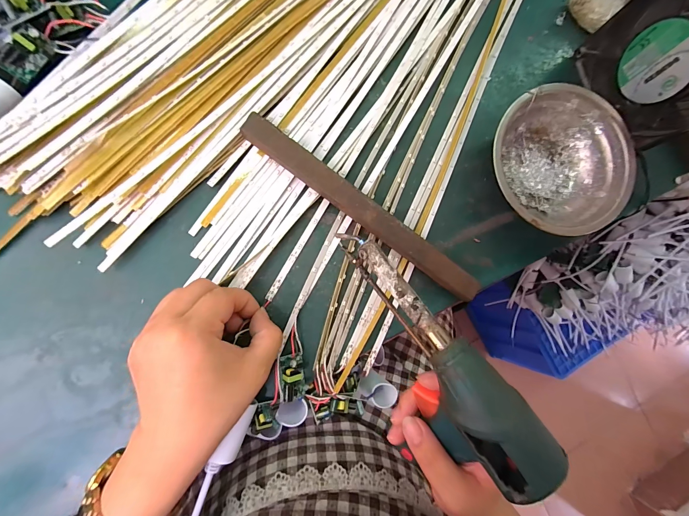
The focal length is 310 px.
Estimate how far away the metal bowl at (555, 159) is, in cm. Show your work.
Edge pixels: (564, 83), (564, 236)
Real span ~ 13.9 cm
Span in pixels = 236 - 83 = 153 px
Depth = focal length * real span / span in pixels = 310 * 13.9 / 153 = 28.2 cm
